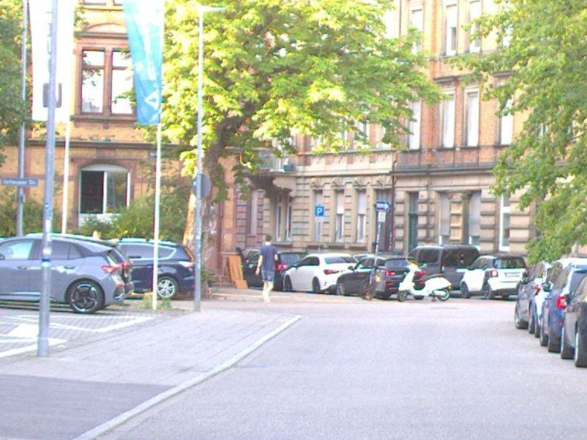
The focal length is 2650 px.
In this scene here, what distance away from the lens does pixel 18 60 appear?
2512 inches

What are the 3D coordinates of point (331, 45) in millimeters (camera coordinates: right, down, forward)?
(1082, -4907, 74955)

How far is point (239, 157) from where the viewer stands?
76.3 metres

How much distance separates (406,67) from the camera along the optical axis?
74.9 m

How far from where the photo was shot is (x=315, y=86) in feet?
242

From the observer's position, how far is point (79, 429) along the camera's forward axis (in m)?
21.8

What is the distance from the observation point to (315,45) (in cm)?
7402

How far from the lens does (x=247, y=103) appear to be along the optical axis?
75600mm

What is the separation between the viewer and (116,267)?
55.1m

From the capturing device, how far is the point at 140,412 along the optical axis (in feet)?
79.3
